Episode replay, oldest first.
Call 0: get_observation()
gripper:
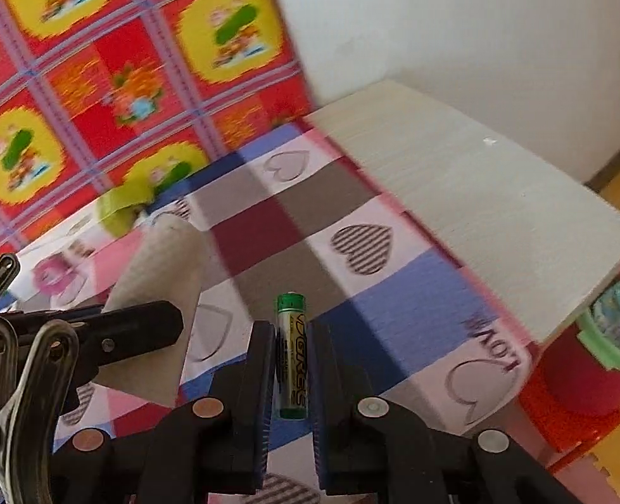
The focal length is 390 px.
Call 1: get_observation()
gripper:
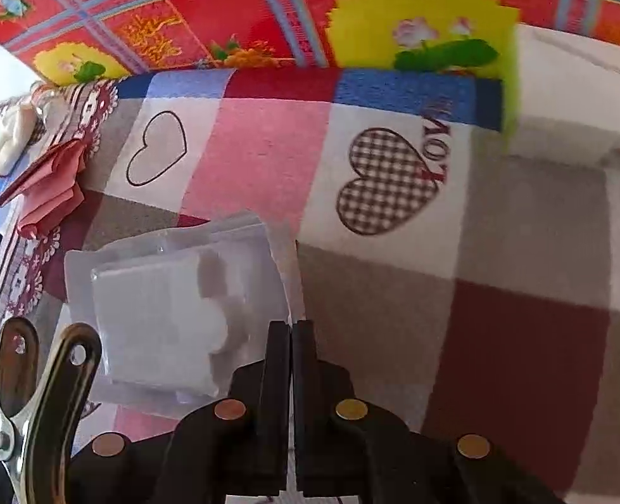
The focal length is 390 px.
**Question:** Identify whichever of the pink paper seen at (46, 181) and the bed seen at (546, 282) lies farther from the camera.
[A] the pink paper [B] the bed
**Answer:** [A]

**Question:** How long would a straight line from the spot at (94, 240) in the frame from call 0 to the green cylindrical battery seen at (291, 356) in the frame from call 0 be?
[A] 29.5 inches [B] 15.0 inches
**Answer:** [B]

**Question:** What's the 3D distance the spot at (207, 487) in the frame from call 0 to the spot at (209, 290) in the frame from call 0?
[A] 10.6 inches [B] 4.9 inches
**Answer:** [A]

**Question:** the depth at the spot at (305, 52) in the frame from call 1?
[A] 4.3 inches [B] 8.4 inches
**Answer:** [B]

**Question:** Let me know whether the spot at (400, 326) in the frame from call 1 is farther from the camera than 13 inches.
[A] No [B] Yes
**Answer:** [A]

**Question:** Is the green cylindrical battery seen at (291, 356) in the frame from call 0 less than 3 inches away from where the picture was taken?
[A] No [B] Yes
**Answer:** [A]

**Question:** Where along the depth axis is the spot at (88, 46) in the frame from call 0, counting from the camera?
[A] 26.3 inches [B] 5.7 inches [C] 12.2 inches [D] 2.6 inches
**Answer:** [C]

